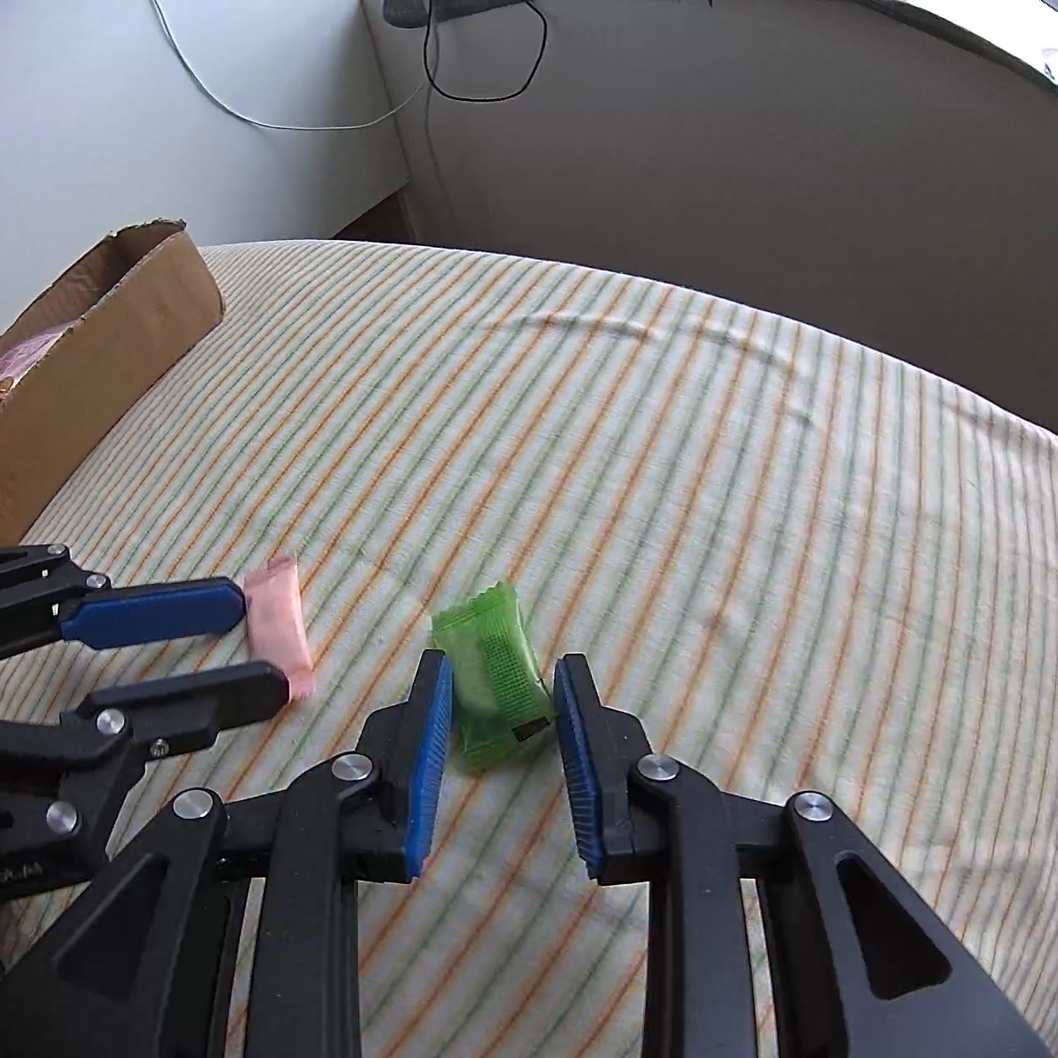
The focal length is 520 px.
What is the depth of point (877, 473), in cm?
13.9
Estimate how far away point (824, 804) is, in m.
0.063
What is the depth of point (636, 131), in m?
0.421
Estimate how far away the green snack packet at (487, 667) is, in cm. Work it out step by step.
Actual size ≈ 4.0 cm
Edge pixels: (466, 602), (515, 753)
Size in pixels = sqrt((515 - 466)^2 + (753 - 602)^2) = 159 px
Depth = focal length * actual size / size in pixels = 520 * 4.0 / 159 = 13.1 cm
